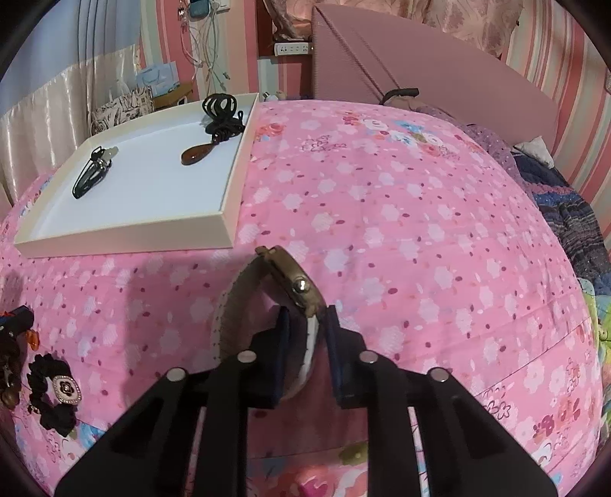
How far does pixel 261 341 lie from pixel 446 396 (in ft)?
0.23

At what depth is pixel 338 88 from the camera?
0.79 meters

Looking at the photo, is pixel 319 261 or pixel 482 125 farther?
pixel 482 125

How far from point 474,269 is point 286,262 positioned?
0.14 metres

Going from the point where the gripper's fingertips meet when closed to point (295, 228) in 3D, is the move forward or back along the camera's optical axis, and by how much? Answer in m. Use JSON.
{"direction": "forward", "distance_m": 0.034}

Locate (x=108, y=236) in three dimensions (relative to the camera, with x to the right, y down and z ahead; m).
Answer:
(-0.148, -0.011, 0.130)

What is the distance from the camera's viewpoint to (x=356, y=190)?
0.602ft

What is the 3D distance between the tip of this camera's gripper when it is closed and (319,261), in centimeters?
3.6

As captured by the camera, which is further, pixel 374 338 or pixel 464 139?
pixel 464 139

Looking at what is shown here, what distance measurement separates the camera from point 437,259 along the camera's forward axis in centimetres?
14.6

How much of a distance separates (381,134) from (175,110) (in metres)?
0.29

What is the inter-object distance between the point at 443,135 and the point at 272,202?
0.952 ft

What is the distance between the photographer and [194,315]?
0.12 metres

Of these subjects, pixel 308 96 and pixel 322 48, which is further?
pixel 308 96

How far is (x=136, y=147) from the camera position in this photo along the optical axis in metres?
0.25

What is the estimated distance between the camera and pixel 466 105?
0.83 m

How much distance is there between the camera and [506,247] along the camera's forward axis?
0.508ft

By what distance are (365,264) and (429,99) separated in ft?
3.71

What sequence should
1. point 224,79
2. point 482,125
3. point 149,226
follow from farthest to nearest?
point 482,125
point 224,79
point 149,226

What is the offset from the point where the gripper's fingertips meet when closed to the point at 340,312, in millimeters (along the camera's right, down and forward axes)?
(18, -2, -3)

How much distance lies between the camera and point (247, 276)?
12.2 centimetres

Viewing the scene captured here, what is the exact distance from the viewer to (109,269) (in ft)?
0.46

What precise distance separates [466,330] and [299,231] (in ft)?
0.43

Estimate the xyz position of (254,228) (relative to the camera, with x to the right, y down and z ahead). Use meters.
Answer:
(-0.036, -0.016, 0.164)

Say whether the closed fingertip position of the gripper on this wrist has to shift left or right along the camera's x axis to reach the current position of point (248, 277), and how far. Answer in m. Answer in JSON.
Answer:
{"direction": "left", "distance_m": 0.032}

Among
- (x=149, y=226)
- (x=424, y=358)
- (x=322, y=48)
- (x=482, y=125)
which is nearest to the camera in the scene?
(x=424, y=358)

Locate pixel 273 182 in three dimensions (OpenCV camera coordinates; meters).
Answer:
(-0.028, -0.058, 0.192)
